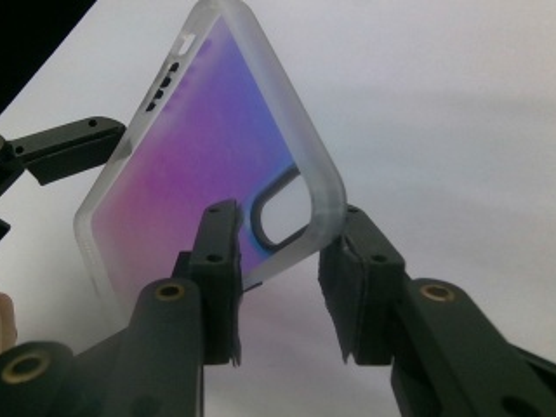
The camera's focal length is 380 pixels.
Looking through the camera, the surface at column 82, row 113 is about 34.3 centimetres away.
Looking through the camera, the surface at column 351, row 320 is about 7.4 centimetres away.
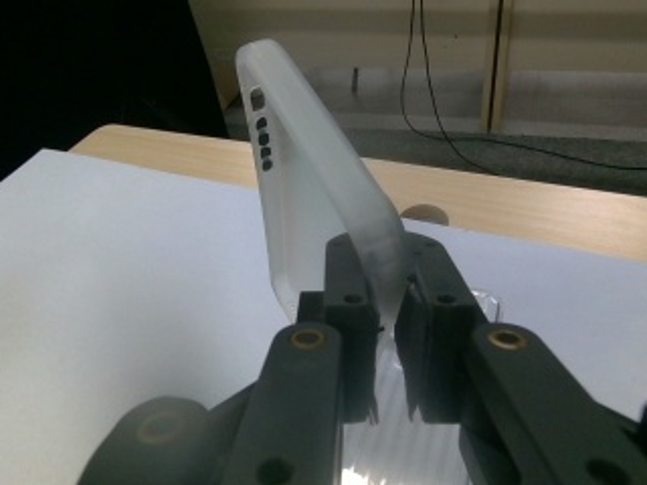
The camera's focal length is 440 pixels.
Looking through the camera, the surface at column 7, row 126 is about 90.5 centimetres away.
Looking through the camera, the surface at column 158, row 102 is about 123.7 centimetres away.
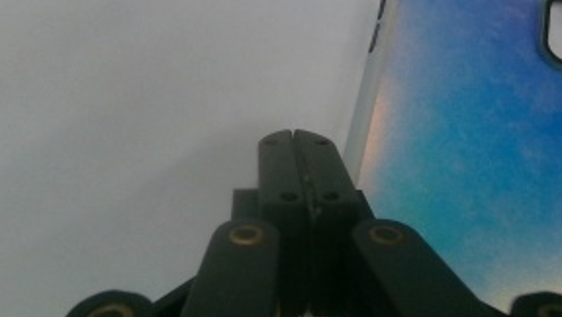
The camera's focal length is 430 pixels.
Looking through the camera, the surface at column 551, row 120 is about 13.5 centimetres away.
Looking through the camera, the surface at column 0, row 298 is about 9.8 centimetres away.
